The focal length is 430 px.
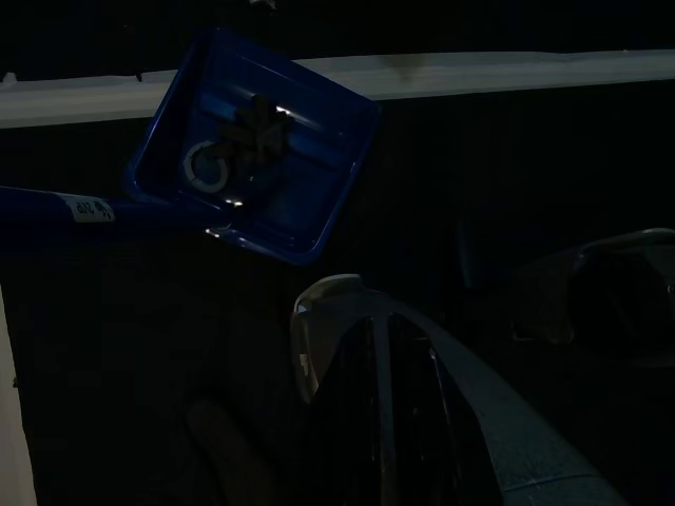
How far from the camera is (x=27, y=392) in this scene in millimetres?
525

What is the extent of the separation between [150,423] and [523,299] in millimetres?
466

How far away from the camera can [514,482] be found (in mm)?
95

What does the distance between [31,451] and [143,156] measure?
0.41 meters

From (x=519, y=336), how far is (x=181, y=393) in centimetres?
40.5

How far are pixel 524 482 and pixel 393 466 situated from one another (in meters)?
0.04

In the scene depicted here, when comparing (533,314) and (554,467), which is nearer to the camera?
(554,467)

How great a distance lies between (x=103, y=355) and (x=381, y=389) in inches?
21.36

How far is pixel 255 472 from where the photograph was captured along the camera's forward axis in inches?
21.72

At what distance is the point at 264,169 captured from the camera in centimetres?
45.9

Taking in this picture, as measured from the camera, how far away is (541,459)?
0.10 metres

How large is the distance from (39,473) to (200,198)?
400mm

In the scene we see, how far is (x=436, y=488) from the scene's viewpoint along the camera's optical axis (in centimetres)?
6.9

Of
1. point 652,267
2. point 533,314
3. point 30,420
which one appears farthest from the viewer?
point 30,420

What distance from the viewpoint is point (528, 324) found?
36.6cm

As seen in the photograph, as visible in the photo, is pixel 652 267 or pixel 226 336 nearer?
pixel 652 267

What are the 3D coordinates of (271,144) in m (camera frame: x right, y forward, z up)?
(-0.060, 0.396, 0.103)

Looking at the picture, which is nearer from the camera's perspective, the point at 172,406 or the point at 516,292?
the point at 516,292

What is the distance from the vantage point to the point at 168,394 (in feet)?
1.79

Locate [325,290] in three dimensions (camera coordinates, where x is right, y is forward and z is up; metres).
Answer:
(-0.008, 0.280, -0.022)

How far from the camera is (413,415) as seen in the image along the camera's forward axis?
7.5 centimetres

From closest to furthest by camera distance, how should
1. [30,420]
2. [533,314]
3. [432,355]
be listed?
[432,355], [533,314], [30,420]

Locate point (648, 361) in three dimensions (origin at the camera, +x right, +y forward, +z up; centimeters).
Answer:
(18.5, 25.5, -6.2)
